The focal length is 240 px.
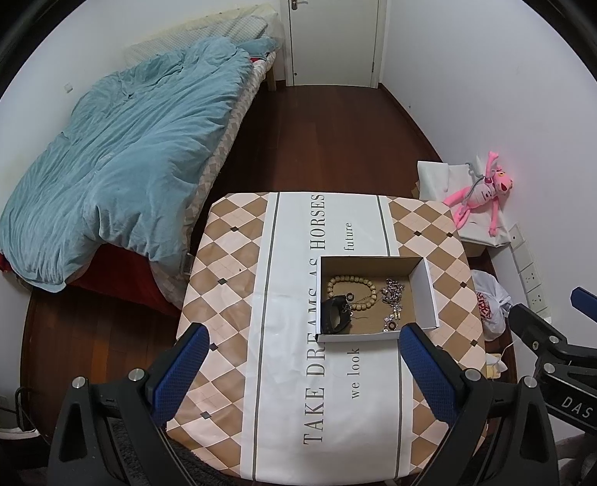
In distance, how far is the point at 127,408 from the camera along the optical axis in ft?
0.15

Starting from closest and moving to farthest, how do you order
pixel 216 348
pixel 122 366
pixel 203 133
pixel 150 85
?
pixel 216 348
pixel 203 133
pixel 122 366
pixel 150 85

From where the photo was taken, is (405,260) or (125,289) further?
(125,289)

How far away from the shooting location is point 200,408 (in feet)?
0.96

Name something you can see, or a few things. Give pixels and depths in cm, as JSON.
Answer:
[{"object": "table", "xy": [232, 287], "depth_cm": 41.2}]

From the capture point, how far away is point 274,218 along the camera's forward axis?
0.49m

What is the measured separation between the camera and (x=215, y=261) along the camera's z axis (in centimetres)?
44.3

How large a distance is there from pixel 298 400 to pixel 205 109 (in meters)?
0.78

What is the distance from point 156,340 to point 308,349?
752 mm

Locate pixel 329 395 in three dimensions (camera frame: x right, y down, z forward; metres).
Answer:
(0.047, 0.230, 0.305)

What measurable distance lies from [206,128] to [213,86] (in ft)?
0.99

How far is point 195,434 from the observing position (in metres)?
0.26

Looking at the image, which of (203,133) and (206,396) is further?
(203,133)

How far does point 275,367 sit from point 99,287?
719 millimetres

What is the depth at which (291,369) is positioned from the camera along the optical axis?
0.33 meters

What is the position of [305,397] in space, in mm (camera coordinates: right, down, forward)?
(9, 233, 305)

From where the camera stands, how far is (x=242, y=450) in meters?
0.25

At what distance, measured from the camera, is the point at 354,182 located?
1.20m
